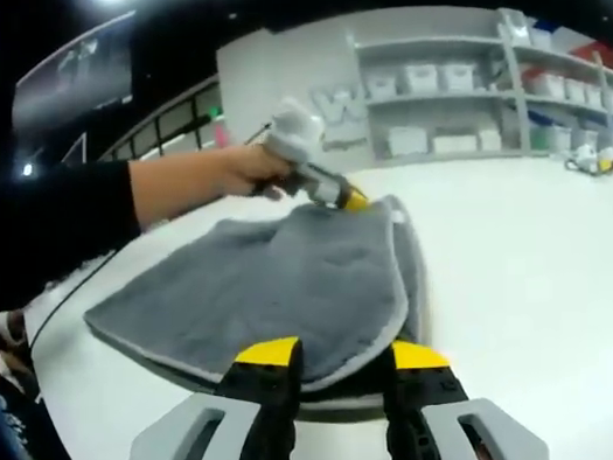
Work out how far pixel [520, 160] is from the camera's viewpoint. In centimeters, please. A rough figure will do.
About 70 centimeters.
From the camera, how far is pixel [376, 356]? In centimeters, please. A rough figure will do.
About 10 centimeters.
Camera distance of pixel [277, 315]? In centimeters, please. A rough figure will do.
About 16 centimeters.
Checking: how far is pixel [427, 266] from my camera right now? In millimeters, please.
About 199 millimeters.
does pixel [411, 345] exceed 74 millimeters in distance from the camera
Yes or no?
Yes.
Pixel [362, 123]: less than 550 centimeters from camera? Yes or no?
Yes.
